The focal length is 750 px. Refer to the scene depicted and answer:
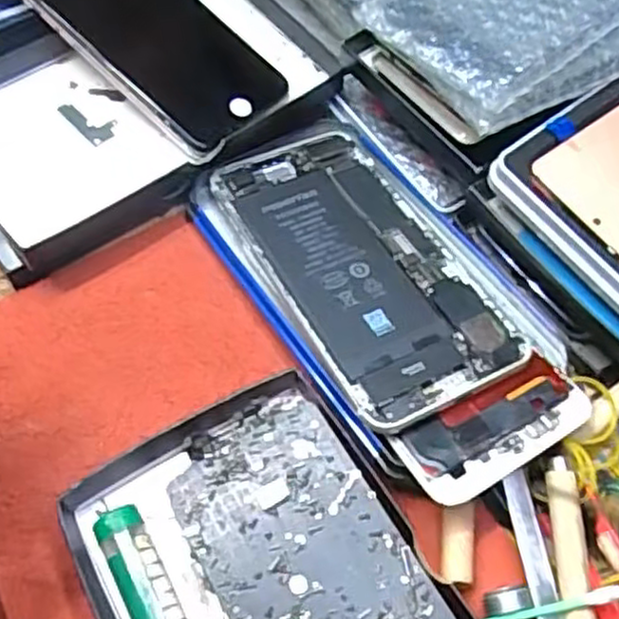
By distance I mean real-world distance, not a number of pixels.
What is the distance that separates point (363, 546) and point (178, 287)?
0.452 feet

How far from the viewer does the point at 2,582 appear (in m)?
0.28

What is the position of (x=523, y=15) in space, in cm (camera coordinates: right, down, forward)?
(9.1, -12.5, 31.2)

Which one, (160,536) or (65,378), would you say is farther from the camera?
(65,378)

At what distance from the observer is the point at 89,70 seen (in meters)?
0.36

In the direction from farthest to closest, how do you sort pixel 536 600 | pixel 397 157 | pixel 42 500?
1. pixel 397 157
2. pixel 42 500
3. pixel 536 600

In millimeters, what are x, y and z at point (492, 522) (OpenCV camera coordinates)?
(71, 82, 293)

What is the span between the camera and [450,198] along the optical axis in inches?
14.07

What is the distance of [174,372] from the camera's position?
12.54 inches

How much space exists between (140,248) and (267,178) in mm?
68

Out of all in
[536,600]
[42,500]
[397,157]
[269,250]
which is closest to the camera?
[536,600]

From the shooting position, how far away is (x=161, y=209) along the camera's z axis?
13.95 inches

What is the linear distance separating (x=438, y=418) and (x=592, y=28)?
177mm

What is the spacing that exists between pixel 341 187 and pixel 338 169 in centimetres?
1.2

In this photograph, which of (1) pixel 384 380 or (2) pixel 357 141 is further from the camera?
(2) pixel 357 141

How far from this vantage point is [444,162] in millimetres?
359

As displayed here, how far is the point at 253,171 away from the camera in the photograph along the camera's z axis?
1.178ft

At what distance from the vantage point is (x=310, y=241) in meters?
0.33

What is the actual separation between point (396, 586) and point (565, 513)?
68 mm

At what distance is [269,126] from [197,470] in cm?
16.7

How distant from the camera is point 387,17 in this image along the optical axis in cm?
32.1

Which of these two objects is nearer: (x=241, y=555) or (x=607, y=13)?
(x=241, y=555)

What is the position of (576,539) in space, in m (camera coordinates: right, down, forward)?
(0.097, 0.083, 0.273)
